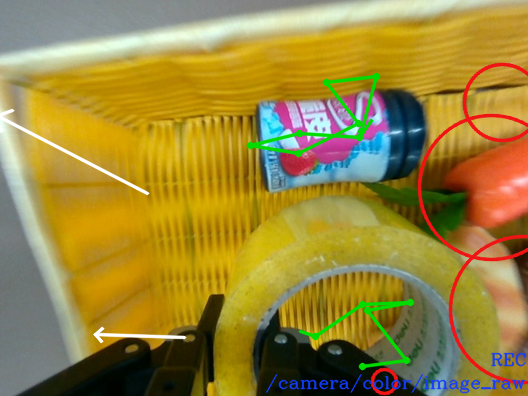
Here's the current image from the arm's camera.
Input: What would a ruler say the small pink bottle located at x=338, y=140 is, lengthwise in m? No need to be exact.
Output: Estimated 0.08m.
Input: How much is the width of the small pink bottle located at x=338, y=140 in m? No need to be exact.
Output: 0.04m wide.
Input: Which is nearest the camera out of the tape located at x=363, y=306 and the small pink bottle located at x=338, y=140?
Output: The small pink bottle is the nearer one.
